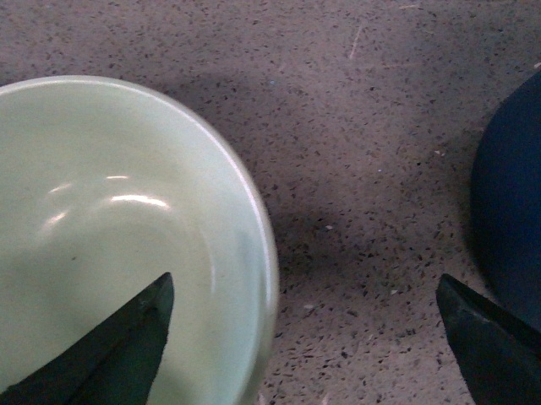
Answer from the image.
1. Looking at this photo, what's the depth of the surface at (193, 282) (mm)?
Close to 139 millimetres.
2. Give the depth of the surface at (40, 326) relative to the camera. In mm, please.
About 135 millimetres from the camera.
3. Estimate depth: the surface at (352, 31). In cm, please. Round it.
The camera is 17 centimetres from the surface at (352, 31).
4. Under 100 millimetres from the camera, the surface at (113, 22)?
Nope
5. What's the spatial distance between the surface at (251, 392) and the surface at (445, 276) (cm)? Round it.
Close to 6 centimetres.
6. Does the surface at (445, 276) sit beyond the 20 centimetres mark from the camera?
Nope
